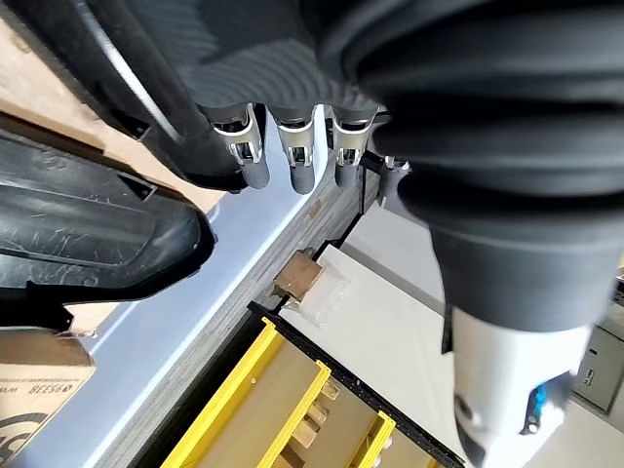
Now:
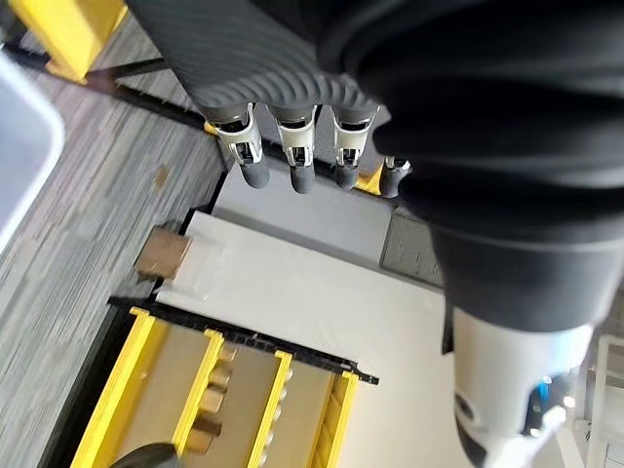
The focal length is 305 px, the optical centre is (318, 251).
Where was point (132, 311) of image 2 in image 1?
[263, 319]
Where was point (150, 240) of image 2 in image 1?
[291, 261]
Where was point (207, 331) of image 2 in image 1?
[319, 361]
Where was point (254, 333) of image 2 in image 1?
[357, 380]
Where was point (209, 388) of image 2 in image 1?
[305, 420]
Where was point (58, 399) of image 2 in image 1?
[188, 378]
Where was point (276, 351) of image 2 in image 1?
[379, 410]
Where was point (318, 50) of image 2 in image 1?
on the gripper
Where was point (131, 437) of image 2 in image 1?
[223, 439]
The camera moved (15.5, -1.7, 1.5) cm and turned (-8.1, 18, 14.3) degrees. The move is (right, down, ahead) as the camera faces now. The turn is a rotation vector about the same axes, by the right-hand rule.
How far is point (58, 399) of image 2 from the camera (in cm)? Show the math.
Same point in image 1: (188, 378)
Lens distortion: small
Corrected for the turn = (188, 378) rotated by (8.1, -18, -14.3) degrees = (105, 392)
Parallax in x = 105 - 58 = 47 px
Pixels from centre = 105 - 318 = -213 px
Depth = (focal length * move right - pixels from centre * move ahead) / parallax = (305 * 15.5 - (-213) * 1.5) / 47 = (4727.5 - (-319.5)) / 47 = 5047 / 47 = 107.4 cm
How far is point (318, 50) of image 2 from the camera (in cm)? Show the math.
Same point in image 1: it moves with the camera, so can't triangulate
Depth by eye ~ 6.6 cm
